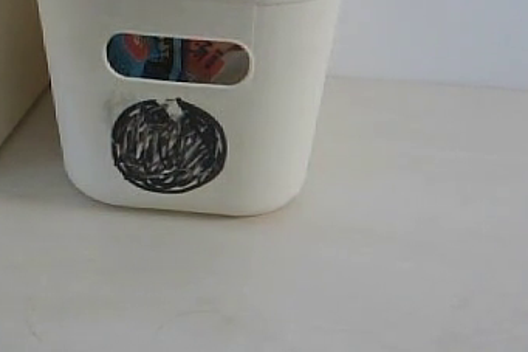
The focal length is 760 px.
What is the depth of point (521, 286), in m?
0.438
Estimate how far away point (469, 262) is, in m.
0.453
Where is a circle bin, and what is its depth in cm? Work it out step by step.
Location: (251, 129)
Edges: (48, 56), (329, 56)
Size in pixels = 329 - 48 = 281 px
True size: about 15.6 cm
Depth = focal length * true size / size in pixels = 760 * 15.6 / 281 = 42.2 cm
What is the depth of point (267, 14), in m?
0.385
